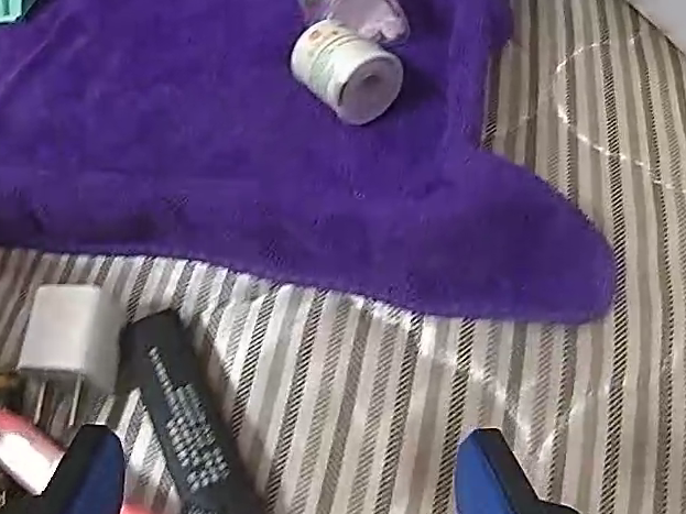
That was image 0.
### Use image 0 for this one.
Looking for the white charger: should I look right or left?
left

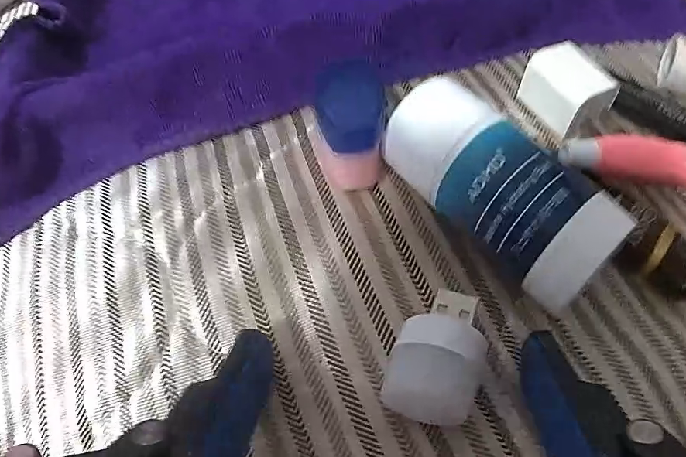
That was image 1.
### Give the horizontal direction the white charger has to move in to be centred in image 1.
left

